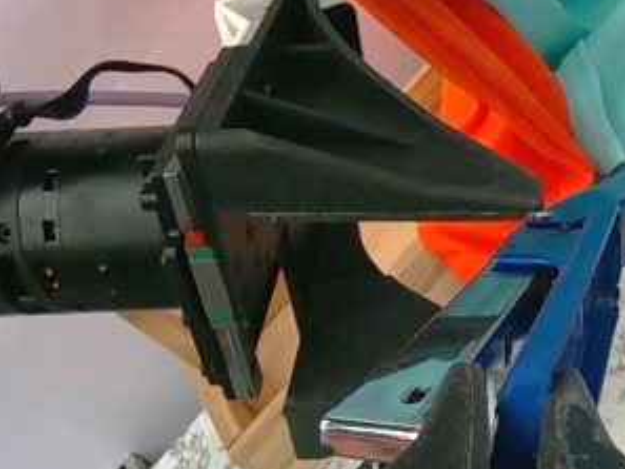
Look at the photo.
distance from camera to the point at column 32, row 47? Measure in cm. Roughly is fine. Somewhere near 72 cm.
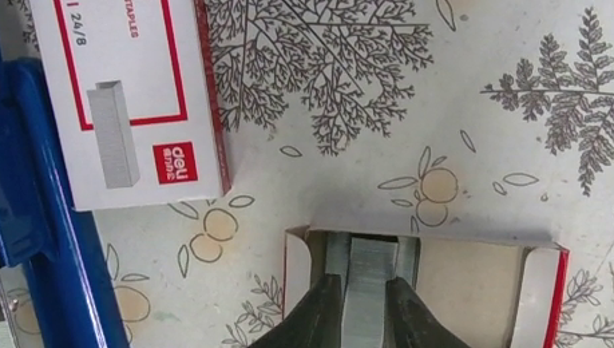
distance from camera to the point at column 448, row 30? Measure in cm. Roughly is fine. Somewhere near 15 cm.
